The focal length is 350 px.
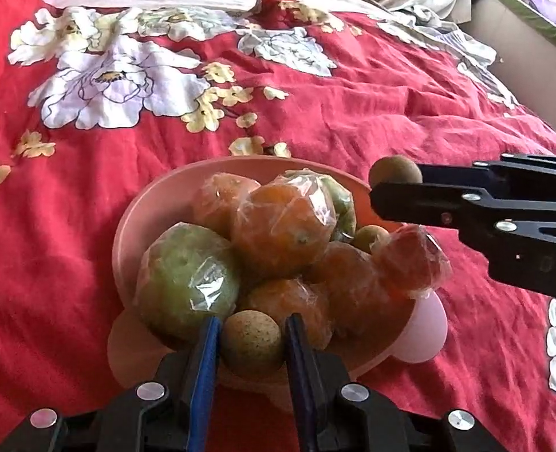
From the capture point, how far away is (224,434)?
0.120m

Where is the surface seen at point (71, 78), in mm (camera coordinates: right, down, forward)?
(-170, -127, 241)

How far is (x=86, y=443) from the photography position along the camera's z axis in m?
0.058

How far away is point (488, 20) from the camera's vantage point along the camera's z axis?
1.367m

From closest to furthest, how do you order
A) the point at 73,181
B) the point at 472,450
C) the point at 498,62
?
1. the point at 472,450
2. the point at 73,181
3. the point at 498,62

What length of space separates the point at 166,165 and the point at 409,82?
299 millimetres

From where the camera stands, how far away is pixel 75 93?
0.227m

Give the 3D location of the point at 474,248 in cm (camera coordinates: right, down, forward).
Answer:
(7.3, 0.7, 11.6)

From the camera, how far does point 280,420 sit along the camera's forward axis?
129mm

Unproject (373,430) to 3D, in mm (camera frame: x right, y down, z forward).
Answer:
(21, 43, 64)

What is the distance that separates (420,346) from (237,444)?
0.093 metres

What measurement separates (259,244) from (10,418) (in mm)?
130

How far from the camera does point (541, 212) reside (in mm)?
99

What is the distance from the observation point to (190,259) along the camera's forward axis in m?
0.132

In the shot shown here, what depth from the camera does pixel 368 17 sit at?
525 millimetres

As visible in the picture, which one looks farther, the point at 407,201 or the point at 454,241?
the point at 454,241

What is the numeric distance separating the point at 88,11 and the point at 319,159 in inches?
14.54

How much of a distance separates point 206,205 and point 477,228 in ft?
0.387

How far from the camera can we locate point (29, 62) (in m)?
0.262

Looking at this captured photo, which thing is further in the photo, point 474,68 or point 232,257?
point 474,68

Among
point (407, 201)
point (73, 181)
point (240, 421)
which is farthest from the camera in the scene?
point (73, 181)

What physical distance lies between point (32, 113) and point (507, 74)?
183.3cm

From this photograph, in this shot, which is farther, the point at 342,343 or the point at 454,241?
the point at 454,241
